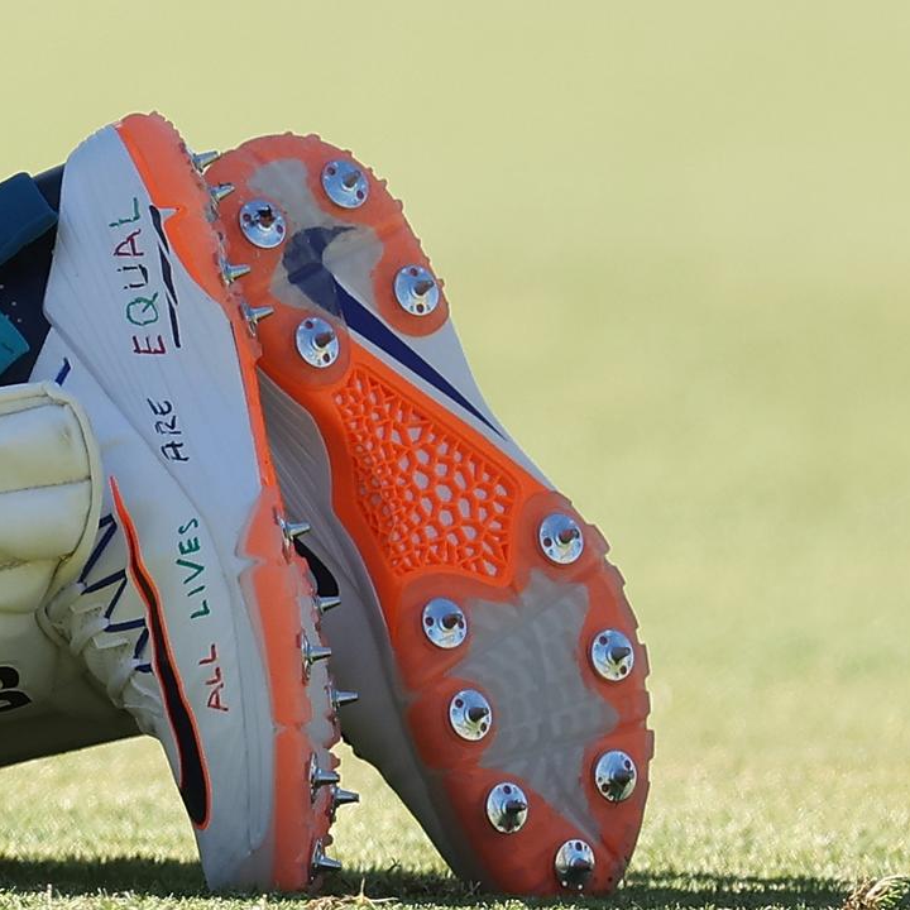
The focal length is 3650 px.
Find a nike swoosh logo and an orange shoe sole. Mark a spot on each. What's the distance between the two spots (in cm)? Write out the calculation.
Nike swoosh logo: pixel (168, 675), depth ≈ 135.2 cm
Orange shoe sole: pixel (449, 537), depth ≈ 146.0 cm
Offset across the image ≈ 11.8 cm
Depth offset = 146.0 - 135.2 = 10.8 cm
Straight-line distance = √(offset across the image² + depth offset²) = √(11.8² + 10.8²) = 16.0 cm
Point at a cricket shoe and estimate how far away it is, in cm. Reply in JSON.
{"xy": [188, 511], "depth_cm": 135.7}
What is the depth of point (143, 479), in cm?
136.4
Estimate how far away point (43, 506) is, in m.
1.332
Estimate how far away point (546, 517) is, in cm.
146.5
